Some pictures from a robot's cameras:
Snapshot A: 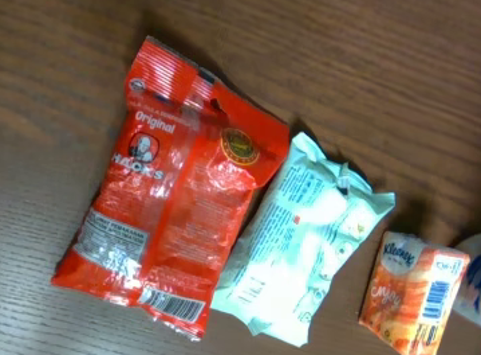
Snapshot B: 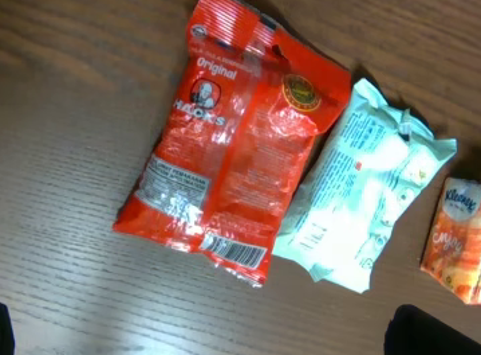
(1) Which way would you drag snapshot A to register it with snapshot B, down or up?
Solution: up
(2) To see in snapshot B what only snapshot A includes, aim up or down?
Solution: up
